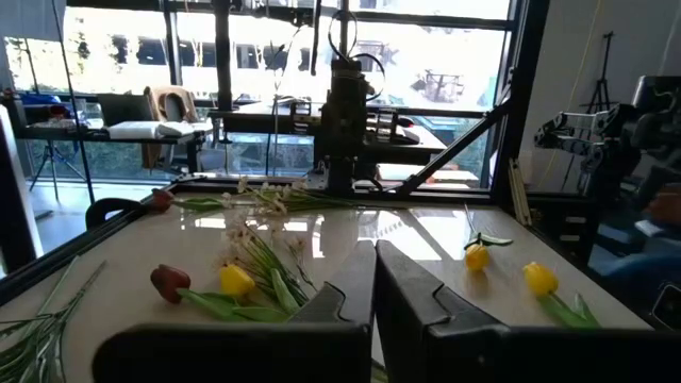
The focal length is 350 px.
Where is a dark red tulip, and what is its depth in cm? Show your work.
Position in the image: (171, 280)
Opposite edges: (152, 271), (178, 288)
Span in pixels = √((178 − 152)² + (288 − 271)²) = 31 px
True span ≈ 3.6 cm
Distance = focal length × true span / span in pixels = 350 × 3.6 / 31 = 40.6 cm
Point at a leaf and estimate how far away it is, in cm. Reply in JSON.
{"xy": [287, 301], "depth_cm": 37.9}
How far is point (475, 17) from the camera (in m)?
3.10
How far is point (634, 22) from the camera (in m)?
2.83
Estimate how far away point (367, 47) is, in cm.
309.9
